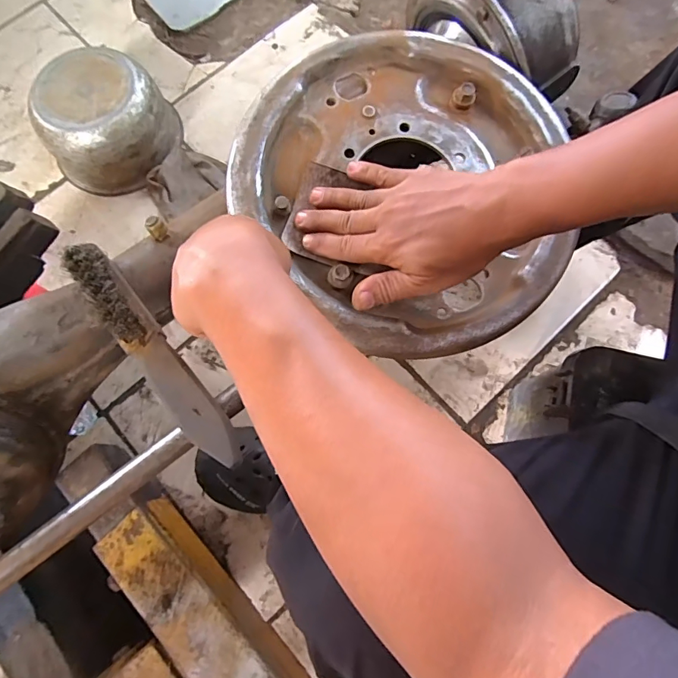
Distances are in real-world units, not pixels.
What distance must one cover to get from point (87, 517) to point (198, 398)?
0.400 ft

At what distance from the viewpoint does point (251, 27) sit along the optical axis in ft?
2.946

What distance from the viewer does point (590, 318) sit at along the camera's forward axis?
0.728 meters

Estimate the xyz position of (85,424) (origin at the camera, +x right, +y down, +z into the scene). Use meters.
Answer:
(-0.391, 0.133, 0.690)

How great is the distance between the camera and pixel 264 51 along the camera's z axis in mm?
874

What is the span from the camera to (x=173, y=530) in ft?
1.729

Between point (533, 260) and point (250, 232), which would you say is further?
point (533, 260)

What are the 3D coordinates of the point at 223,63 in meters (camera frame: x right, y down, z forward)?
(-0.226, -0.540, 0.875)

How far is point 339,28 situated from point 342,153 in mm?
661

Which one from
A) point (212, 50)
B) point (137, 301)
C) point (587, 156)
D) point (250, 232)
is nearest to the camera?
point (250, 232)

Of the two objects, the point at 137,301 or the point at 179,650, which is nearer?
the point at 137,301

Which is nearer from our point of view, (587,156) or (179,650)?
(587,156)

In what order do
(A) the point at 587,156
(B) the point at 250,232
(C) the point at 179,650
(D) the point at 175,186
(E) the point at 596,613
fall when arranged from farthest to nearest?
(D) the point at 175,186, (C) the point at 179,650, (A) the point at 587,156, (B) the point at 250,232, (E) the point at 596,613

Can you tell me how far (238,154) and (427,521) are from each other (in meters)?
0.336

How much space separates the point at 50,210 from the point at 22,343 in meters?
0.553

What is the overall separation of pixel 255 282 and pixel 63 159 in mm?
714

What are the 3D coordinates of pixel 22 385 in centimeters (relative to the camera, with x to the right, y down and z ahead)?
(-26.9, 3.9, 38.1)

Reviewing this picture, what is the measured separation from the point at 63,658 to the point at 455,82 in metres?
0.714

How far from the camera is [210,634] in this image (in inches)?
18.74

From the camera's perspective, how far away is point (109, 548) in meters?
0.502

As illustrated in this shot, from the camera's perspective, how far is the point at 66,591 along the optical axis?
0.545 metres

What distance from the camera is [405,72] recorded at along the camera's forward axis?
41.7 centimetres

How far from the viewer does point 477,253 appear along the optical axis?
31.1 centimetres
